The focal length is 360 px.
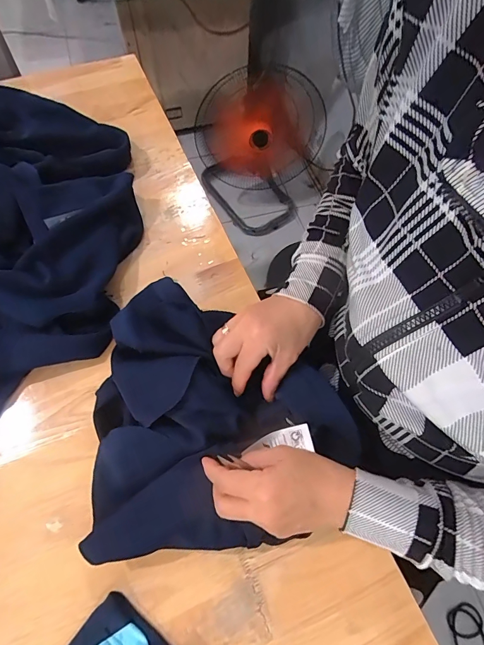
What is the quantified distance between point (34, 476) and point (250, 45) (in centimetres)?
186.6

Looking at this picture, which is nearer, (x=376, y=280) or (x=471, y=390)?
(x=471, y=390)

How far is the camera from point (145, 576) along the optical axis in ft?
1.12

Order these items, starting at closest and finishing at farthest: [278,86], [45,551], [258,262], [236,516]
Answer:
[236,516] < [45,551] < [278,86] < [258,262]

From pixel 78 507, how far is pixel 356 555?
27.9 cm

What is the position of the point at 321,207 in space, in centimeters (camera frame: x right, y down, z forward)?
(9.0, -13.1, 41.5)

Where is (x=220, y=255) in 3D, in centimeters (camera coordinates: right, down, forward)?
(-2.9, -9.3, 50.7)

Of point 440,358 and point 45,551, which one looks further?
point 45,551

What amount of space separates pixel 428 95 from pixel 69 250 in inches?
15.10

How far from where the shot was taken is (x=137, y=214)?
506 mm

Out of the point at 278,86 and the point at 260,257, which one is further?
the point at 260,257

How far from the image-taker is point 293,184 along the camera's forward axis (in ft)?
5.06

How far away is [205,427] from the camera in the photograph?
34.4 cm

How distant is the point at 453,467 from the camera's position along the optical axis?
0.33 meters

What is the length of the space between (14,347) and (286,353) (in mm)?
297

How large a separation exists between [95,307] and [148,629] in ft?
1.06

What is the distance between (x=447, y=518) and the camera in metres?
0.29

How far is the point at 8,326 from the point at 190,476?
0.26 m

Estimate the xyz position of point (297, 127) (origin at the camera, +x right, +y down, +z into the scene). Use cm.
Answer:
(20.1, -70.4, 131.3)

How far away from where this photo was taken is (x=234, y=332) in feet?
1.19

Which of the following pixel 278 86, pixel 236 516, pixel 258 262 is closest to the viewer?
pixel 236 516

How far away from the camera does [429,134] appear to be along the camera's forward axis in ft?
0.78

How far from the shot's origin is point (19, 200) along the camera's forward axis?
0.42 meters
